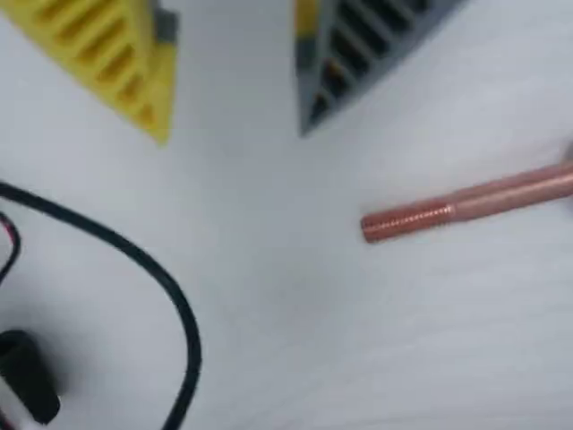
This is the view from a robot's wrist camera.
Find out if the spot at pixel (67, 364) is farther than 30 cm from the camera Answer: nope
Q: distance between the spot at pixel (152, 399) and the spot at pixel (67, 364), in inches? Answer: about 2.1 in
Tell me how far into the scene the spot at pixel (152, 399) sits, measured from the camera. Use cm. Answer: about 23.0 cm
